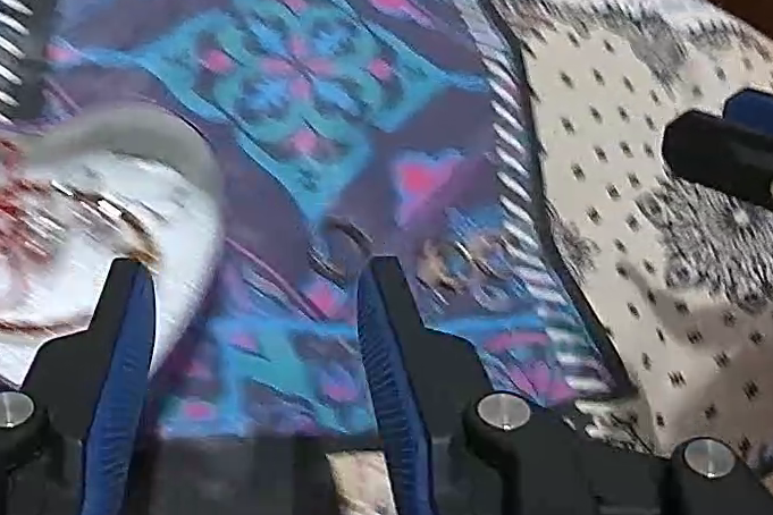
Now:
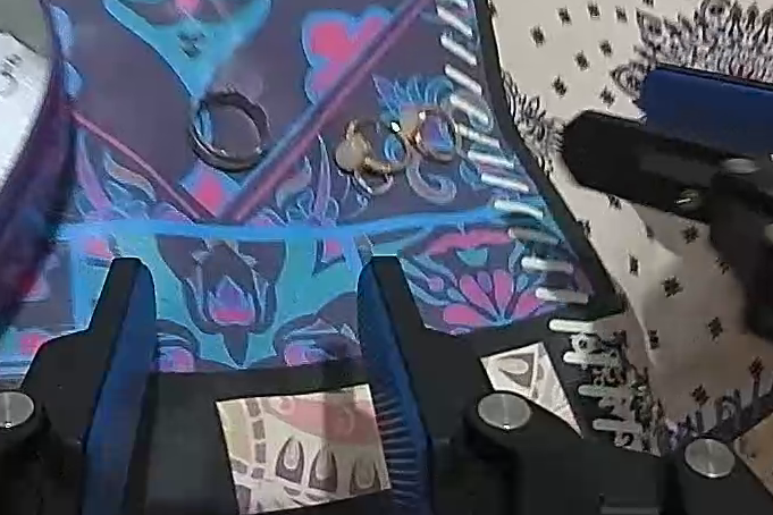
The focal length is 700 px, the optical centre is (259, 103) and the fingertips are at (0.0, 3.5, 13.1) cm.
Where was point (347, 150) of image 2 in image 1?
[427, 267]
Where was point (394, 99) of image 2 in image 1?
[462, 226]
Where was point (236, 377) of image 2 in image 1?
[345, 439]
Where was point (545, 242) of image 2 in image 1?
[576, 342]
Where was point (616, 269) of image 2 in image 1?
[632, 364]
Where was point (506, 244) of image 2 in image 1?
[546, 343]
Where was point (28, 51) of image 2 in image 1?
[194, 187]
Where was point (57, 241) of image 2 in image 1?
[208, 331]
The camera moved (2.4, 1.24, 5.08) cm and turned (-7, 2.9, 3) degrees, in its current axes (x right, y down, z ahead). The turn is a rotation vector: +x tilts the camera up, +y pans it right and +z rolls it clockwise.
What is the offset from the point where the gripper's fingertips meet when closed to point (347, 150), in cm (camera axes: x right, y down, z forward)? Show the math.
Match in image 1: (427, 267)
Lens distortion: too large to triangulate
Depth by eye ≈ 19.0 cm
Right of the camera = (x - centre x) * depth / focal length = (347 - 259) * 19.0 / 700 = 2.4 cm
Down from the camera = (y - centre y) * depth / focal length = (150 - 103) * 19.0 / 700 = 1.3 cm
From the fingertips = (right, down, depth) - fingertips = (2.4, 1.3, 19.0) - (0.0, 3.5, 13.1) = (2.4, -2.2, 5.9) cm
Between the fingers? no
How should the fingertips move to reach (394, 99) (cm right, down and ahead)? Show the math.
Match in image 1: (462, 226)
Lens distortion: too large to triangulate
Depth by eye ≈ 20.4 cm
Right of the camera = (x - centre x) * depth / focal length = (394 - 259) * 20.4 / 700 = 3.9 cm
Down from the camera = (y - centre y) * depth / focal length = (99 - 103) * 20.4 / 700 = -0.1 cm
From the fingertips = (right, down, depth) - fingertips = (3.9, -0.1, 20.4) - (0.0, 3.5, 13.1) = (3.9, -3.6, 7.3) cm
Between the fingers? no
